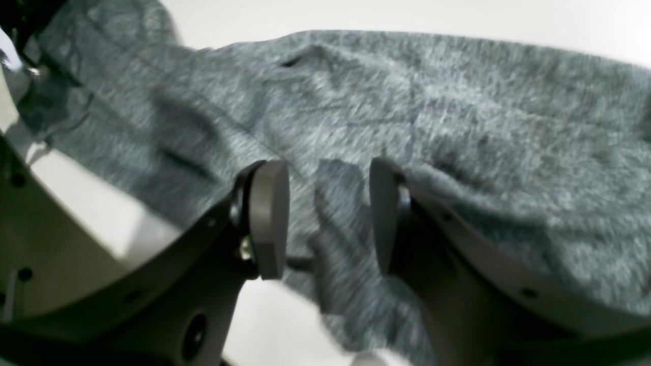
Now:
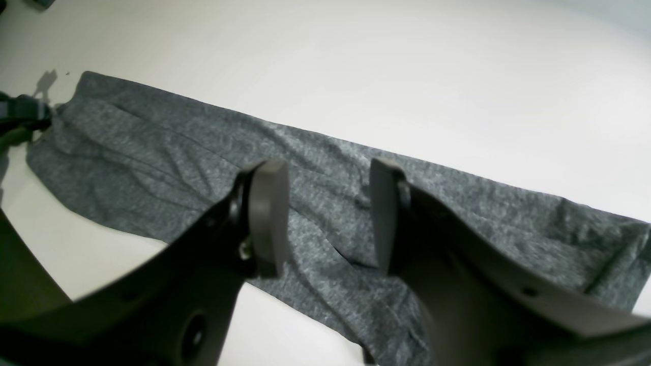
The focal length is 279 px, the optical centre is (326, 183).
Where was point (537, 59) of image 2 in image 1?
out of view
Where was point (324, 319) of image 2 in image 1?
hidden
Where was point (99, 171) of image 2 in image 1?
[76, 31]
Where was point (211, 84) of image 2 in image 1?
out of view
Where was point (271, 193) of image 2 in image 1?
on the gripper
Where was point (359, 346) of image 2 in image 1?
hidden
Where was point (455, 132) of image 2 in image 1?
out of view
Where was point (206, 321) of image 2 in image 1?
on the gripper
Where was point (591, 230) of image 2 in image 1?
out of view
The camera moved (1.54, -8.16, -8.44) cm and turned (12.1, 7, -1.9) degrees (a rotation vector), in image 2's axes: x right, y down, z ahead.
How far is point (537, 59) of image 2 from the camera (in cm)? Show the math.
Same point in image 1: out of view, so can't triangulate
Depth ≈ 29.2 cm
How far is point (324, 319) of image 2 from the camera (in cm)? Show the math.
Same point in image 1: hidden, so can't triangulate
Depth ≈ 24.3 cm
